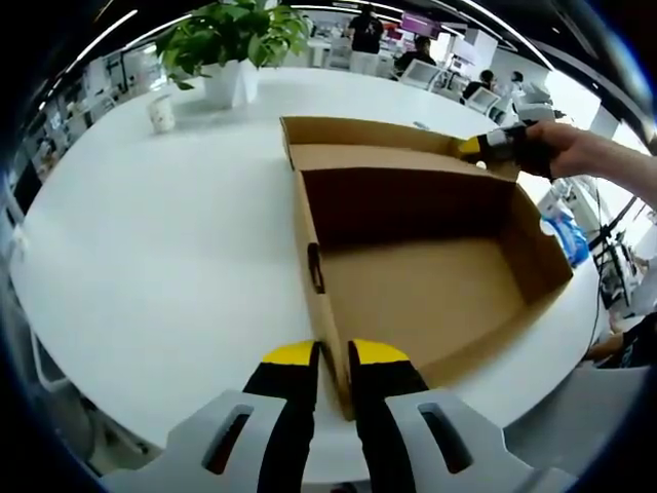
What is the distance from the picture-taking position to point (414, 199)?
19.8 centimetres

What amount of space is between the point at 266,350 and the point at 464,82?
13.738ft

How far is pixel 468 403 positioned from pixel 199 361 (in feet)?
0.836

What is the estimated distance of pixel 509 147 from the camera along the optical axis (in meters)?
0.200

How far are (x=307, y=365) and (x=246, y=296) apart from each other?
0.118 m

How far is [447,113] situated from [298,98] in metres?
0.535

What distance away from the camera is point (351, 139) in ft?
0.899

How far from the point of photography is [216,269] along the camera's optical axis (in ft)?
0.620

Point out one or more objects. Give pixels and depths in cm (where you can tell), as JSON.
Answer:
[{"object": "brown cardboard shoe box", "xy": [431, 298], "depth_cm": 19.1}, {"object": "lid", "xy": [380, 139], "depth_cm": 28.5}, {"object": "small cup", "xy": [161, 113]}, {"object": "potted plant", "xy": [231, 41]}, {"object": "white round table", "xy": [154, 257], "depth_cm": 18.2}]

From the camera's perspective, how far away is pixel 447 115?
59.3 cm

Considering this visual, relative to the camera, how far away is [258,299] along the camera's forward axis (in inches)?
7.12

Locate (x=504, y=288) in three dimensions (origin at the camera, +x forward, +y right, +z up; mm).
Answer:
(213, 216, -55)

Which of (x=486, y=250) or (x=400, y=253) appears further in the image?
(x=486, y=250)

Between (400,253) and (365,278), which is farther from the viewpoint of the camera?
(400,253)

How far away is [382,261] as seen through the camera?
20.6 centimetres

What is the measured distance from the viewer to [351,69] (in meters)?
2.090

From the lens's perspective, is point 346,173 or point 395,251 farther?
point 395,251

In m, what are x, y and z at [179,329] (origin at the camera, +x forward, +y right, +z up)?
(0.149, -0.143, -0.076)
